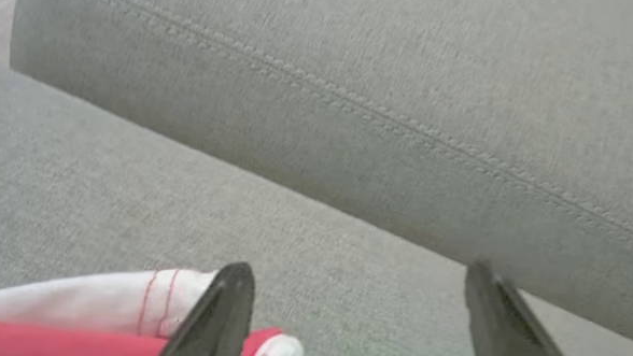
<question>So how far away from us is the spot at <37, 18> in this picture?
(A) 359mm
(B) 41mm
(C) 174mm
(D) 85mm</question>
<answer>A</answer>
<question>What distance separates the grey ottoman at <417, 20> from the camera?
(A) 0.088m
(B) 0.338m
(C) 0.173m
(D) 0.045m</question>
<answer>B</answer>
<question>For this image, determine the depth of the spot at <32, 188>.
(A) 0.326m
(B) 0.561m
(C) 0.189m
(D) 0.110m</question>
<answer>C</answer>
